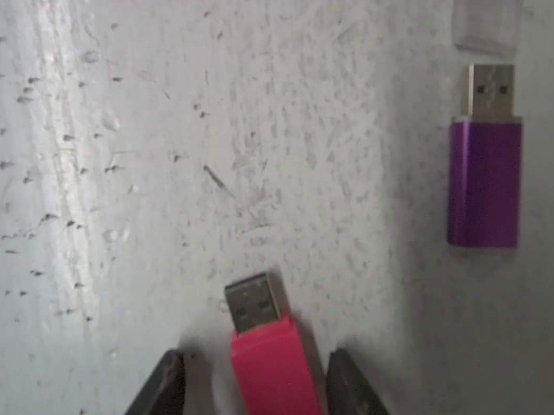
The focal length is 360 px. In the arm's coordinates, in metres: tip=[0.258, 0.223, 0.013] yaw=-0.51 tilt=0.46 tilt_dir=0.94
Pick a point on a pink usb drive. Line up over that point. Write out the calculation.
Pink usb drive: pixel (275, 379)
Spot straight below the gripper: (258, 369)
Gap right in the image: about 0.003 m
Gap up in the image: about 0.001 m
Image right, in the arm's axes = (cos(yaw), sin(yaw)) = (cos(-0.51), sin(-0.51)) = (0.873, -0.488)
Image up, in the arm's axes = (-sin(yaw), cos(yaw)) = (0.488, 0.873)
Move = gap right * image right + gap up * image up = 0.003 * (0.873, -0.488) + 0.001 * (0.488, 0.873) = (0.003, -0.001) m
Target = tip + move = (0.258, 0.223) + (0.003, -0.001) = (0.261, 0.222) m
Length of the move = sqrt(0.003^2 + (-0.001)^2) = 0.003 m
Lined up already (within 0.02 m)? 0.003 < 0.02, so yes
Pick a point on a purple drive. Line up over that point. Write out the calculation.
Purple drive: pixel (483, 181)
Spot straight below the gripper: (258, 369)
Gap right in the image: about 0.057 m
Gap up in the image: about 0.048 m
Image right, in the arm's axes = (cos(yaw), sin(yaw)) = (cos(-0.51), sin(-0.51)) = (0.873, -0.488)
Image up, in the arm's axes = (-sin(yaw), cos(yaw)) = (0.488, 0.873)
Move = gap right * image right + gap up * image up = 0.057 * (0.873, -0.488) + 0.048 * (0.488, 0.873) = (0.073, 0.014) m
Target = tip + move = (0.258, 0.223) + (0.073, 0.014) = (0.331, 0.237) m
Length of the move = sqrt(0.073^2 + 0.014^2) = 0.074 m
Lined up already (within 0.02 m)? 0.074 >= 0.02, so no
